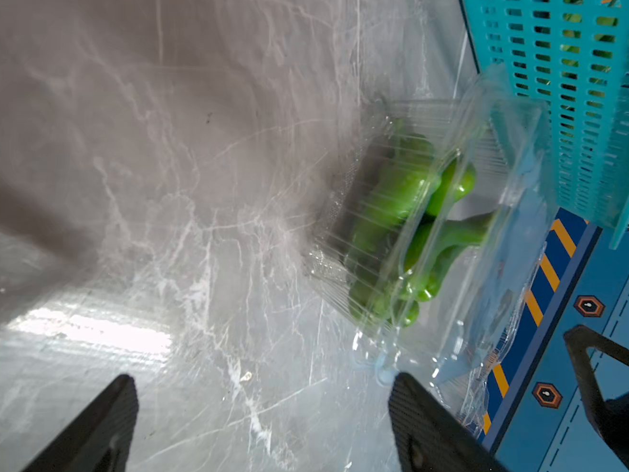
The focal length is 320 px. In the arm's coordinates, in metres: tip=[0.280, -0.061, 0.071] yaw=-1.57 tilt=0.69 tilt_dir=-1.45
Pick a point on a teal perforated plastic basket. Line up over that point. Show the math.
Teal perforated plastic basket: at (599, 10)
Where the gripper would land: (182, 295)
Gap right in the picture ≈ 0.178 m
Gap up in the picture ≈ 0.104 m
Picture right, in the arm's axes = (cos(yaw), sin(yaw)) = (cos(-1.57), sin(-1.57)) = (0.001, -1.000)
Picture up, in the arm's axes = (-sin(yaw), cos(yaw)) = (1.000, 0.001)
Move = gap right × picture right + gap up × picture up = 0.178 × (0.001, -1.000) + 0.104 × (1.000, 0.001) = (0.104, -0.178) m
Target = tip + move = (0.280, -0.061) + (0.104, -0.178) = (0.384, -0.239) m
Length of the move = √(0.104² + (-0.178)²) = 0.206 m
Lined up to begin with (within 0.02 m)? 0.206 ≥ 0.02, so no
